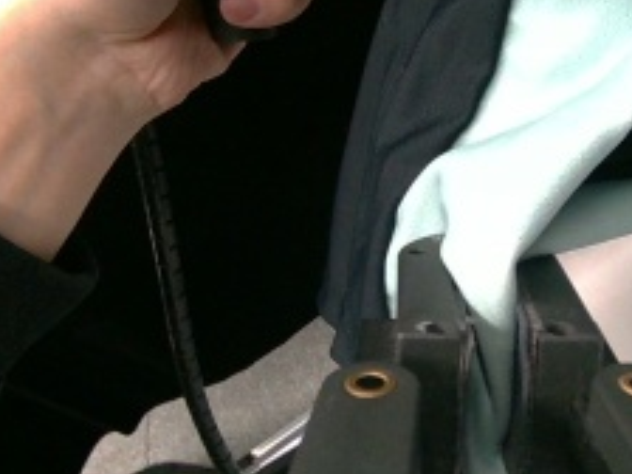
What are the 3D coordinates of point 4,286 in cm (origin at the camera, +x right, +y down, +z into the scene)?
(-10.6, 1.7, 22.9)

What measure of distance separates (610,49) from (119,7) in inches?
5.85

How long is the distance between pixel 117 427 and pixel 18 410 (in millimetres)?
187

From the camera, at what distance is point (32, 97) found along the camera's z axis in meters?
0.214

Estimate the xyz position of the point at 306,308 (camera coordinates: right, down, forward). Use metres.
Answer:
(-0.014, 0.137, 1.182)

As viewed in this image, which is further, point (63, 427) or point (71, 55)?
point (63, 427)

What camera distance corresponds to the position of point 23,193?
0.223 metres

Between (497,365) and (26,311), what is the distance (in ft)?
0.659

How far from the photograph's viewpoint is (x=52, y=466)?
131.3 centimetres

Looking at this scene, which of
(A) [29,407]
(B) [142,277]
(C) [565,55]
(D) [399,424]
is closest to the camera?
(D) [399,424]

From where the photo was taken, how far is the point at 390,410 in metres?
0.065

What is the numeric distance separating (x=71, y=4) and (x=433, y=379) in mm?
170

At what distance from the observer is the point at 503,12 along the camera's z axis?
122mm

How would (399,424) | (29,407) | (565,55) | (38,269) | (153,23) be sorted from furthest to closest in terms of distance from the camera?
1. (29,407)
2. (38,269)
3. (153,23)
4. (565,55)
5. (399,424)

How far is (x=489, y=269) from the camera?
0.088 metres

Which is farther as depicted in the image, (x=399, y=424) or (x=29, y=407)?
(x=29, y=407)

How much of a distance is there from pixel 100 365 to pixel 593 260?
109.5 cm

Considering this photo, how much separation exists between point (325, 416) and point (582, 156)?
5.3 centimetres

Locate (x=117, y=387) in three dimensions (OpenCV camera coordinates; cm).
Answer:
(-38.7, 30.0, 128.5)

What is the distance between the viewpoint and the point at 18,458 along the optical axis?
50.66 inches

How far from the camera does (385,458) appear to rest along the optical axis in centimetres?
5.8

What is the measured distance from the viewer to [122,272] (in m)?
1.103
